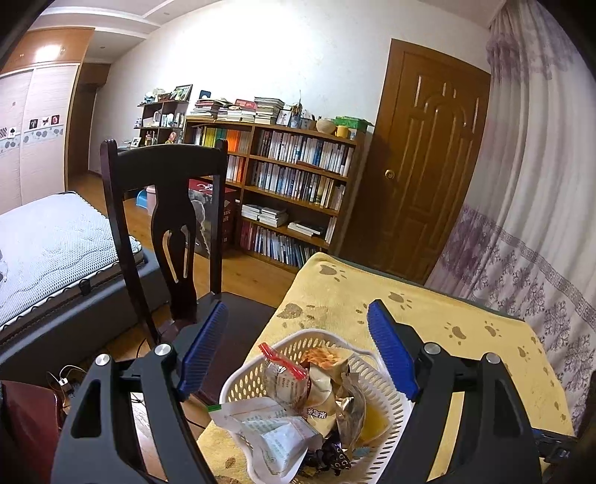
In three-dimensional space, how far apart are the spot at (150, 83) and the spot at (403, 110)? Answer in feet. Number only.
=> 10.3
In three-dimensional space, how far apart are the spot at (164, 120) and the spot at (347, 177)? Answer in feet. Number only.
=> 7.0
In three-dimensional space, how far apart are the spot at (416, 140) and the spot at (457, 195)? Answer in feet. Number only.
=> 1.7
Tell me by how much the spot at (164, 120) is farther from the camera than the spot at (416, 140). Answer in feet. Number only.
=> 2.0
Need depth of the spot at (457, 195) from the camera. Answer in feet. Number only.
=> 4.6
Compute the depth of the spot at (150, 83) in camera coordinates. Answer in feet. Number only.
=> 6.9
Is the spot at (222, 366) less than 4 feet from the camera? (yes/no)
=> Yes.
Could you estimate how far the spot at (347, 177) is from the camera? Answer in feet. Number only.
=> 4.9
